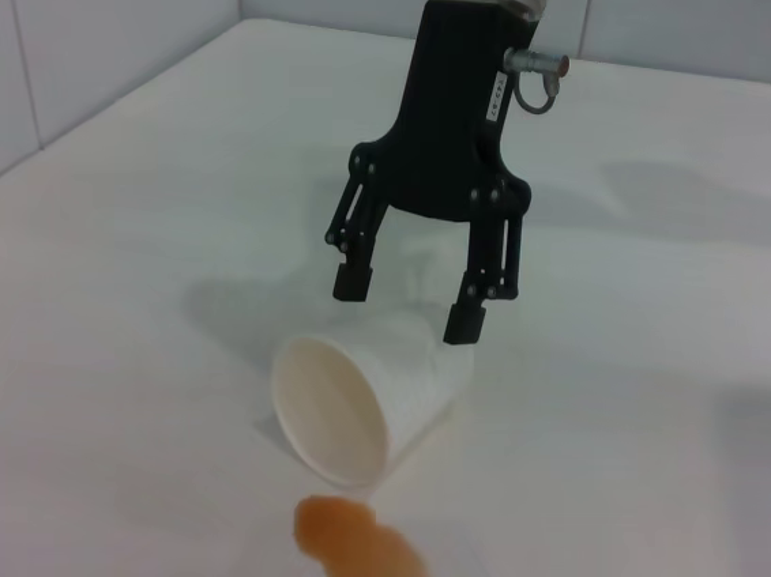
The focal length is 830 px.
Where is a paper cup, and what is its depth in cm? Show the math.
Position in the image: (341, 414)
Endpoints: (297, 451), (422, 313)
Span in pixels = √((422 - 297)² + (451 - 313)²) = 186 px
Physical span ≈ 9.2 cm
Distance from the camera = focal length × physical span / span in pixels = 830 × 9.2 / 186 = 41.1 cm
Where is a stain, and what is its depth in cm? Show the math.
Position in the image: (338, 532)
Endpoints: (294, 536), (403, 536)
Span in pixels = 403 - 294 = 109 px
Physical span ≈ 4.7 cm
Distance from the camera = focal length × physical span / span in pixels = 830 × 4.7 / 109 = 35.8 cm
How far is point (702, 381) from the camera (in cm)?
46.0
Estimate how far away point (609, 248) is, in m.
0.57
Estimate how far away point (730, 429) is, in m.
0.43
